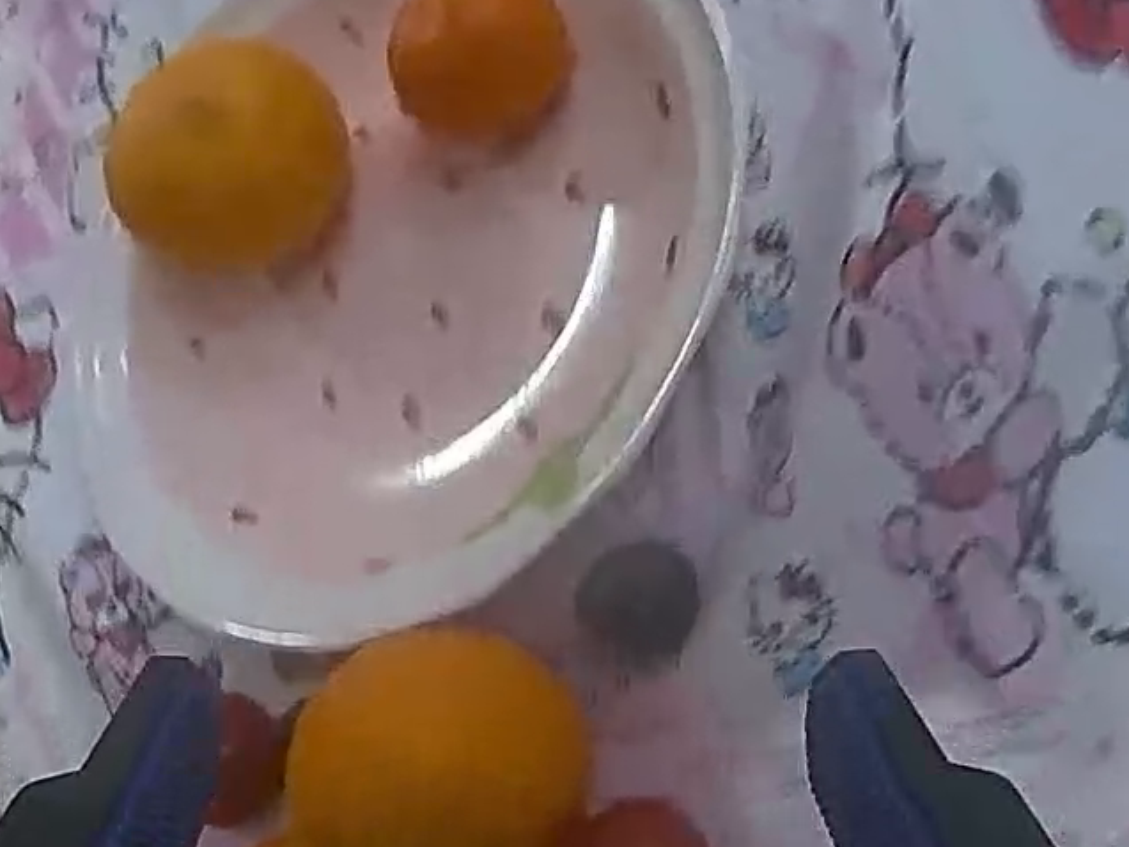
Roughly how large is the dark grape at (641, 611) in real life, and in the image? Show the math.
Real span ≈ 2.6 cm
Endpoints: (619, 544), (661, 668)
Span in pixels = √((661 - 619)² + (668 - 544)²) = 131 px
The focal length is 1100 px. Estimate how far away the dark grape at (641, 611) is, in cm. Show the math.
Depth = focal length × real span / span in pixels = 1100 × 2.6 / 131 = 21.8 cm
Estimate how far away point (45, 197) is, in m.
0.332
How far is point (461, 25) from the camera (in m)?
0.240
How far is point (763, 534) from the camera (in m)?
0.198
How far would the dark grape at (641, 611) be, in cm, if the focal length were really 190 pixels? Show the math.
Depth = focal length × real span / span in pixels = 190 × 2.6 / 131 = 3.8 cm
